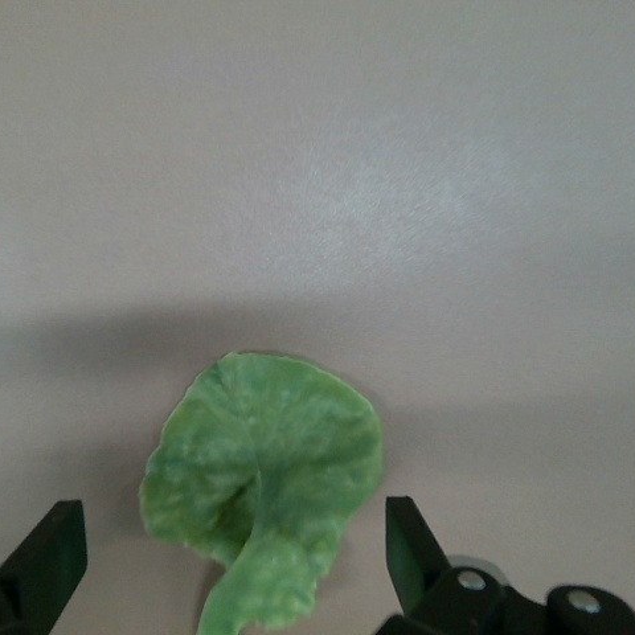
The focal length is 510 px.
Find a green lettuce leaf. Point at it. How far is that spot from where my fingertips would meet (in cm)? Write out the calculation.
Where the fingertips would meet: at (236, 506), depth ~ 16.4 cm
Green lettuce leaf: at (262, 468), depth ~ 23.9 cm
Ahead = object depth - fingertip depth = 23.9 - 16.4 = 7.5 cm
Right of the fingertips ~ 0.7 cm
Down from the fingertips ~ 1.0 cm
Total distance = sqrt(ahead**2 + right**2 + down**2) = sqrt(7.5**2 + 0.7**2 + 1.0**2) = 7.6 cm
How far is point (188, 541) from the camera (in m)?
0.244
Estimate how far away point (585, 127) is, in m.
0.221
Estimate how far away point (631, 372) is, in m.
0.231
